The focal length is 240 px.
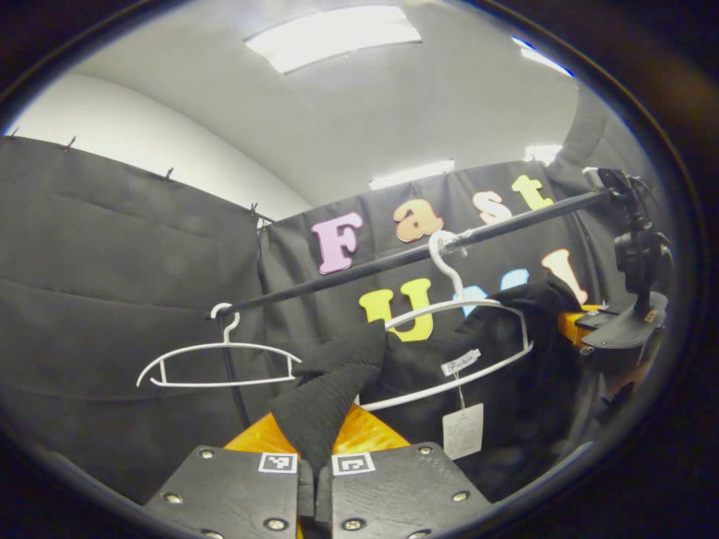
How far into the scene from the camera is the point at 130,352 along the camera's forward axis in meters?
0.473

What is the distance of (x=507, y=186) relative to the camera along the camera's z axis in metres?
0.998

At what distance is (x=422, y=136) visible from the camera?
7.564ft

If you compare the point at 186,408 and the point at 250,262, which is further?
the point at 250,262

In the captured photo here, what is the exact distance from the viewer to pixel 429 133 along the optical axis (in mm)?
2252

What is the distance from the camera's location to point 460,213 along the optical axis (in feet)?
3.580

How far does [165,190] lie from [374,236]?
3.803ft

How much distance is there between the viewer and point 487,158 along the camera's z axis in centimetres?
245.3

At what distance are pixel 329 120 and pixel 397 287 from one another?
84.59 inches

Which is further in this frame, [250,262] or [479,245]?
[250,262]

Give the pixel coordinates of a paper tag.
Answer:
(462, 430)

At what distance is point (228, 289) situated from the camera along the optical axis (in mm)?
1045

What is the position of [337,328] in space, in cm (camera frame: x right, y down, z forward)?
(-9.9, 31.7, 109.9)

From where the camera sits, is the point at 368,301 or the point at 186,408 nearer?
the point at 186,408

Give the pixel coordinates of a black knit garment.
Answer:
[330,389]

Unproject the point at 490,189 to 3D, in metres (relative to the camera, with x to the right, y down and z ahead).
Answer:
(0.703, -0.462, 1.043)

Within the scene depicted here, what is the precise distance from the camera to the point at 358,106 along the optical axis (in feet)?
6.240

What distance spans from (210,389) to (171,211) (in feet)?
3.218

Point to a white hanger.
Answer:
(457, 329)

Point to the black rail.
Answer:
[405,258]

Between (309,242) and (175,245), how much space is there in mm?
735
